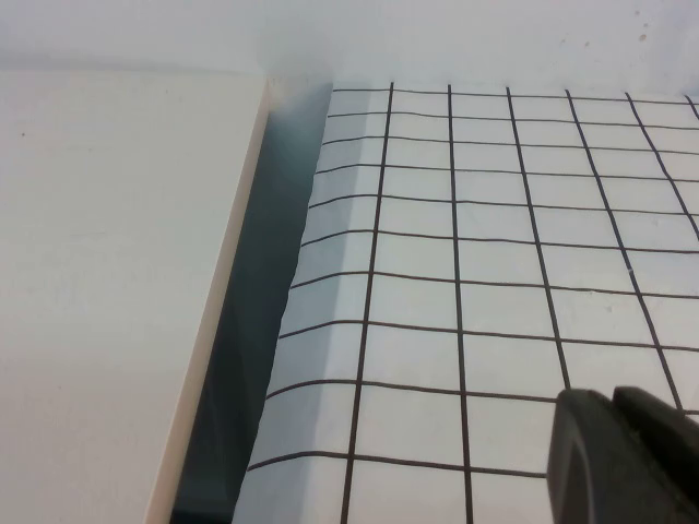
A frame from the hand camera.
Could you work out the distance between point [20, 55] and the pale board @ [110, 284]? 0.327 metres
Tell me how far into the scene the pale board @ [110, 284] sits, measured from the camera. 0.389 metres
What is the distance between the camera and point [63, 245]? 0.415 metres
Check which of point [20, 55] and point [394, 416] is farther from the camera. point [20, 55]
